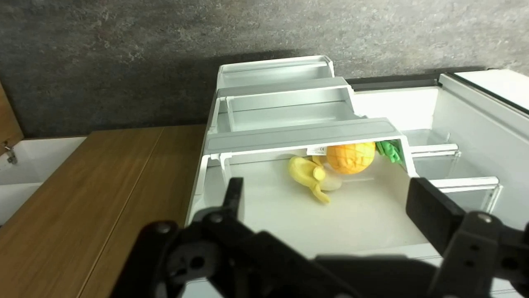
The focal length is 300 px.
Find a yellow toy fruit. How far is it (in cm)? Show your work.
Position in the image: (349, 157)
Edge pixels: (327, 161), (374, 156)
Span in pixels = sqrt((374 - 327)**2 + (161 - 156)**2) = 47 px
Physical span ~ 9.2 cm
Distance from the camera = focal length * physical span / span in pixels = 300 * 9.2 / 47 = 58.7 cm
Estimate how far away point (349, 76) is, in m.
1.459
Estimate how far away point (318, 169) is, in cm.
64.4
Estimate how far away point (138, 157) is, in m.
1.261
